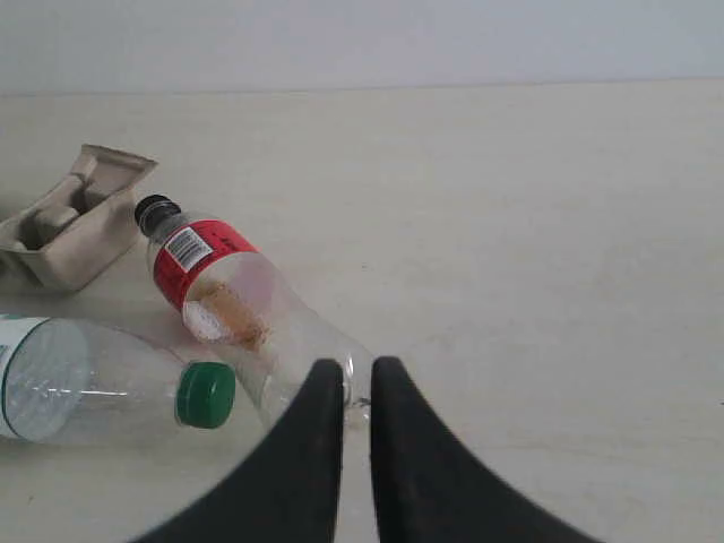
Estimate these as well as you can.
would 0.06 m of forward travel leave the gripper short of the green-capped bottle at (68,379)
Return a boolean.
True
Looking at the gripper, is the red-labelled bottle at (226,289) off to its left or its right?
Left
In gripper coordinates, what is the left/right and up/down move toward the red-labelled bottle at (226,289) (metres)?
0.073 m left / 0.061 m down
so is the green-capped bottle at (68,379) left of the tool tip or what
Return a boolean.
True
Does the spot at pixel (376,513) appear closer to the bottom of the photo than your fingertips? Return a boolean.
True
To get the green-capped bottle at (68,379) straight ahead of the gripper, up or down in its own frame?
Down
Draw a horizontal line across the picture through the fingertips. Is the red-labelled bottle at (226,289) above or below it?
Above
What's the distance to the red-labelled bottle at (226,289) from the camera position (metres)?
Roughly 0.318 m
